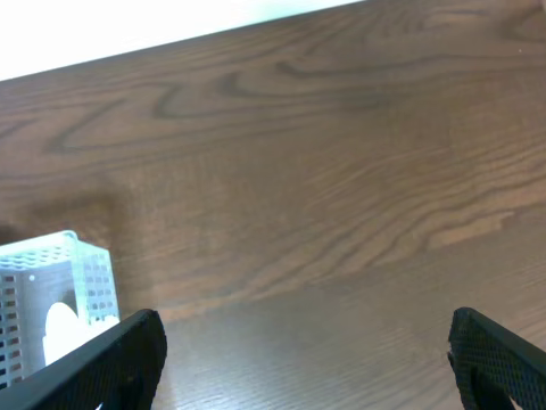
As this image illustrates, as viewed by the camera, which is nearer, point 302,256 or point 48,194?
point 302,256

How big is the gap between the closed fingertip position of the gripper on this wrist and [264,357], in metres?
0.354

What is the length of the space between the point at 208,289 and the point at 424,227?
0.270m

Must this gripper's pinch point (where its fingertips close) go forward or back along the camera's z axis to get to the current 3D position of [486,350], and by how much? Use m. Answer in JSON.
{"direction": "back", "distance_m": 0.020}

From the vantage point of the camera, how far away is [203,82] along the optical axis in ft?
1.608

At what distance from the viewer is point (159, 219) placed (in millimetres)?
457

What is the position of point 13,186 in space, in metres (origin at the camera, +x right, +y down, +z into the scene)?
(-0.317, -0.023, 0.474)

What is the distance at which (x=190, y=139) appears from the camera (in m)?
0.476

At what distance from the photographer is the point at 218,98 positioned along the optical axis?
0.485m

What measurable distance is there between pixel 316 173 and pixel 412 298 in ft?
0.618

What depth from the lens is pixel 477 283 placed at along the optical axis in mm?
423

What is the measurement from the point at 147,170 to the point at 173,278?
0.452ft

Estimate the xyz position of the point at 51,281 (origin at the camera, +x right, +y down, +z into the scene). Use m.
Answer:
(-0.254, 0.089, 0.443)

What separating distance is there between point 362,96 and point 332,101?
0.132ft

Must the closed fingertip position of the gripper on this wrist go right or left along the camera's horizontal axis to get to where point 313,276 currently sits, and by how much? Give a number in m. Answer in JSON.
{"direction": "right", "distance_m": 0.042}

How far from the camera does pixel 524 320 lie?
1.349ft

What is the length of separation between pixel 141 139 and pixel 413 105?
35.3 cm

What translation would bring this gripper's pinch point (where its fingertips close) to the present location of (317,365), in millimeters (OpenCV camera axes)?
(45, 147, 320)

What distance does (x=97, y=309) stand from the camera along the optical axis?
39.0cm

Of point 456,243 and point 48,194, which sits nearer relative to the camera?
point 456,243

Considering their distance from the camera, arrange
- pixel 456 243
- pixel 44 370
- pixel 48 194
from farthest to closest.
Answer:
pixel 48 194 > pixel 456 243 > pixel 44 370

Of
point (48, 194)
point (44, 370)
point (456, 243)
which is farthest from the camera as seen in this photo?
point (48, 194)

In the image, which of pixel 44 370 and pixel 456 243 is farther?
pixel 456 243

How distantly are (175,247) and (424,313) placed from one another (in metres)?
0.304

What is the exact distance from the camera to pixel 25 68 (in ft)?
1.618

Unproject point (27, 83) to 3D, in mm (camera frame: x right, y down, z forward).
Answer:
(-318, -158, 501)

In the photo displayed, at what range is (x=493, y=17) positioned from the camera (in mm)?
490
